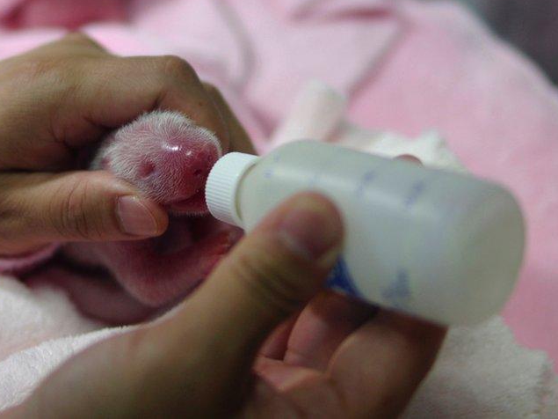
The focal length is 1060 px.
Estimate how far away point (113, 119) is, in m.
0.35
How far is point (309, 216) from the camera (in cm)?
25.9
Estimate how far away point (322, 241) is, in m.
0.26
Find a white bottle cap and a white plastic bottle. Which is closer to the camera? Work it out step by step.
White bottle cap: at (227, 186), depth ≈ 30.2 cm
White plastic bottle: at (391, 225), depth ≈ 26.4 cm
Compare the depths: 26.4 < 30.2
Answer: white plastic bottle
